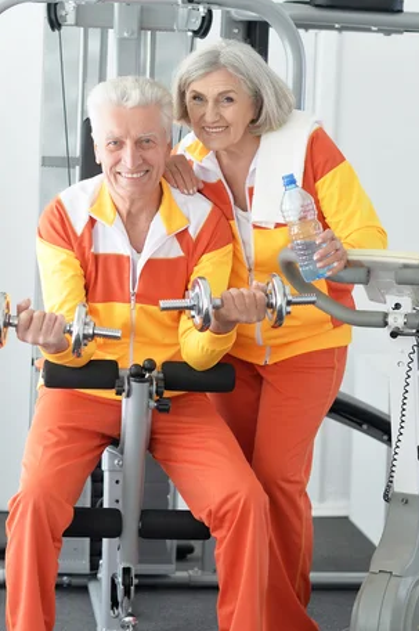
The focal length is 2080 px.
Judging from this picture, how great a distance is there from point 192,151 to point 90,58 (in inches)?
43.2

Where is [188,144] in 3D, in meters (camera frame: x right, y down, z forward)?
(-0.05, -0.41, 5.03)

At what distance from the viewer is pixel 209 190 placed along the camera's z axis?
4.87m

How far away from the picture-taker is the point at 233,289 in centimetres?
425

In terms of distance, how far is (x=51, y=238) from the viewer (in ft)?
15.3

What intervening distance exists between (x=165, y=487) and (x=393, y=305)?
5.88ft

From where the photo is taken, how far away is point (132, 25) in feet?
17.5

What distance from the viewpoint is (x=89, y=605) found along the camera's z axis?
5.93 meters

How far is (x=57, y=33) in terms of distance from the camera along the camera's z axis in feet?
19.9

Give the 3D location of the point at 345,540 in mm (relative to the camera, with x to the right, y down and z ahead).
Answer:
(471, 781, 7219)

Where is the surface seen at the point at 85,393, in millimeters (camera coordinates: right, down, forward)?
(-282, 177, 4704)

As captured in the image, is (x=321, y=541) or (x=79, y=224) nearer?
(x=79, y=224)

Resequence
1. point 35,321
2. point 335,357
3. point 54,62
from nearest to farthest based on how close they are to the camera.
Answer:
1. point 35,321
2. point 335,357
3. point 54,62

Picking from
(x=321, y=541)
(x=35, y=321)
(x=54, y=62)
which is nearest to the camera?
(x=35, y=321)

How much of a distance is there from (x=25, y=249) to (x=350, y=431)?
139cm

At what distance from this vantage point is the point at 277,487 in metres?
4.86

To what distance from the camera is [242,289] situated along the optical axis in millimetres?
4237

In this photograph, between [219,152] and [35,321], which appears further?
[219,152]

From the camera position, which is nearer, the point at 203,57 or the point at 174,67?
the point at 203,57

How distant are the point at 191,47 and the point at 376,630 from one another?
210 centimetres

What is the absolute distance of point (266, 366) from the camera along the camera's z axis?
4.87 metres

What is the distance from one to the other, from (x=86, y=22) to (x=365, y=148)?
2365 mm

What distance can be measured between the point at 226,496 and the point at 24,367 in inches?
121
